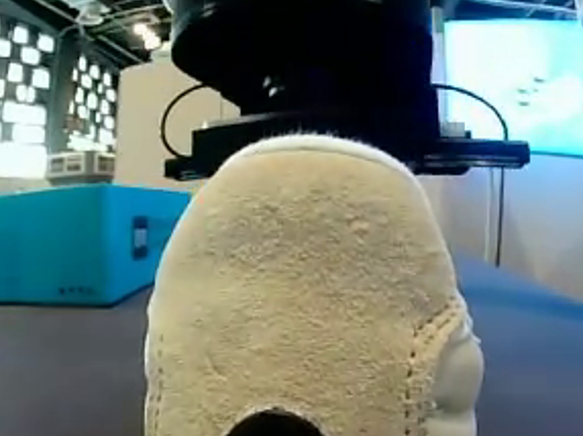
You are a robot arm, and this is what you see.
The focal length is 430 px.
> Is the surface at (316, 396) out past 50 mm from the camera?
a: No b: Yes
b
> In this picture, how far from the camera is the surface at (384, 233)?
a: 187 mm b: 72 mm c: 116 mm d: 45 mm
b
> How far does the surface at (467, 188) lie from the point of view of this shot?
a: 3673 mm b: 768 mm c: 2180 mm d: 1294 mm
c
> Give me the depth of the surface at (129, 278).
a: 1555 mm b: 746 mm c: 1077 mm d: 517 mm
d
